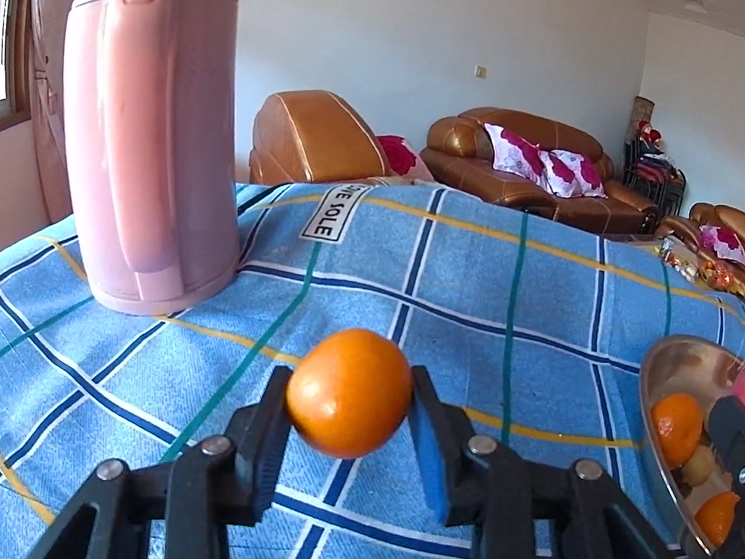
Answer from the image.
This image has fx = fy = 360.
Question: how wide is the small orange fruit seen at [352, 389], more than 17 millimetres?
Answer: Yes.

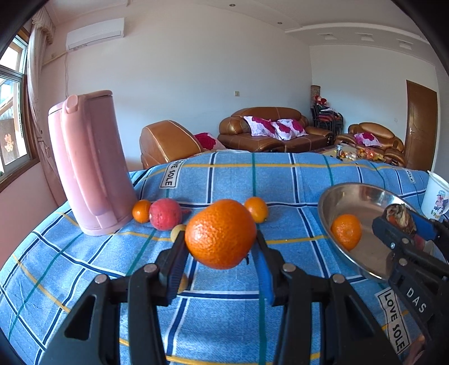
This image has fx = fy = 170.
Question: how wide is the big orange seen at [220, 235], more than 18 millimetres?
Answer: Yes.

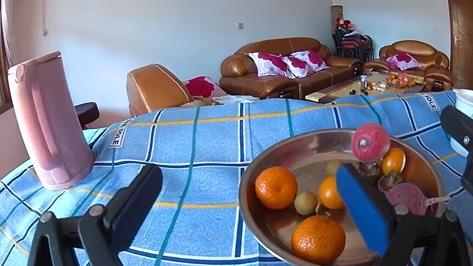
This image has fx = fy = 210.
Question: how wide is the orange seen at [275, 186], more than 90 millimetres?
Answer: No.

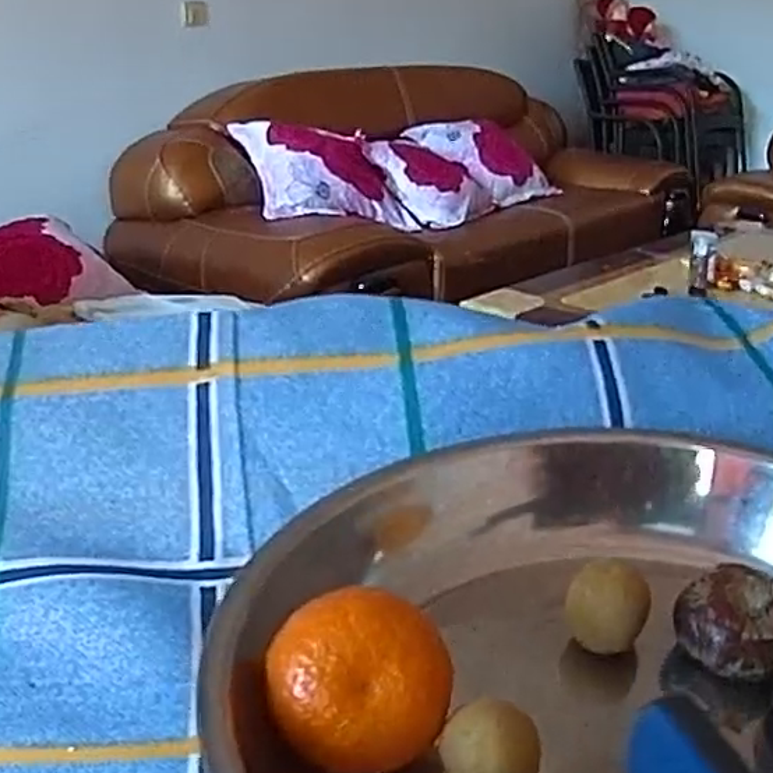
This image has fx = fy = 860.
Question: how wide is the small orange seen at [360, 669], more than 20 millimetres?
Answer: Yes.

